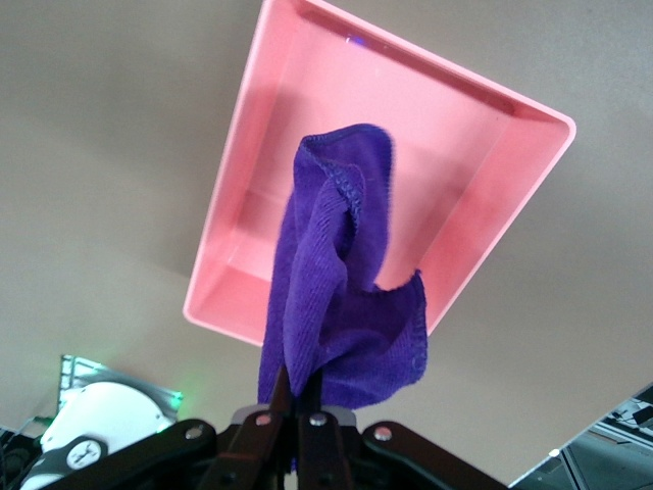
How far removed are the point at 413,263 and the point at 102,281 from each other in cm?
41.3

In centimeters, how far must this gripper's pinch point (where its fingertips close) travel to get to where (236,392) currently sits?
50.9

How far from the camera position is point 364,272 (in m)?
0.191

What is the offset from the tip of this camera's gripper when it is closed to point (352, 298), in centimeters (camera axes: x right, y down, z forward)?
(2.2, -3.6, 1.9)

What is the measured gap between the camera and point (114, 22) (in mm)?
370

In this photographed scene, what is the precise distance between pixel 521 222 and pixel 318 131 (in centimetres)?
24.4

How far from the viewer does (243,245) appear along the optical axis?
48.1cm

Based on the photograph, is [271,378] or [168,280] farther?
[168,280]

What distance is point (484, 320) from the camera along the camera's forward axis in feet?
1.665

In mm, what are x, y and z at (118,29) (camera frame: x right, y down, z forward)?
(-200, -207, 372)

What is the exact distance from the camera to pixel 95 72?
1.293 feet

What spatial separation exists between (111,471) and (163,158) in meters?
0.395

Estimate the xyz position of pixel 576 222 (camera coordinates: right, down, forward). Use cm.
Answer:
(27.2, -2.7, 43.0)

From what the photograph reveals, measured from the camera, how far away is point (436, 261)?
43.6cm

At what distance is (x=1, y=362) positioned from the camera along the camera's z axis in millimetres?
637

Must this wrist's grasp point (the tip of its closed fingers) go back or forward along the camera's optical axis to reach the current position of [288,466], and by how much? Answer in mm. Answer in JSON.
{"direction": "back", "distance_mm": 36}

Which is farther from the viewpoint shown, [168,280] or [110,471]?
[168,280]

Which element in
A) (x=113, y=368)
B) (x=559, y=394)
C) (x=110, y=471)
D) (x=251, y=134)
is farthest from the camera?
(x=113, y=368)

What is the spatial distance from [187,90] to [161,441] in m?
0.371

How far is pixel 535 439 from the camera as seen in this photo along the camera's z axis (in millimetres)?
616

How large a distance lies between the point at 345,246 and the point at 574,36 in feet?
1.083

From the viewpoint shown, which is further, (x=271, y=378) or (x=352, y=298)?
(x=352, y=298)

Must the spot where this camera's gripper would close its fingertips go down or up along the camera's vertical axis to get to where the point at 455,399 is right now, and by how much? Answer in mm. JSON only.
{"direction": "down", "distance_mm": 168}

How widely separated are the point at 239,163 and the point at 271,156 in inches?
2.41

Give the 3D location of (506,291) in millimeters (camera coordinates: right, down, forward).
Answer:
(218, 55, 482)

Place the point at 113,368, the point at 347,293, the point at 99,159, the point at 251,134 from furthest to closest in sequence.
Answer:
the point at 113,368
the point at 99,159
the point at 251,134
the point at 347,293

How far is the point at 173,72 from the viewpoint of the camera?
388 millimetres
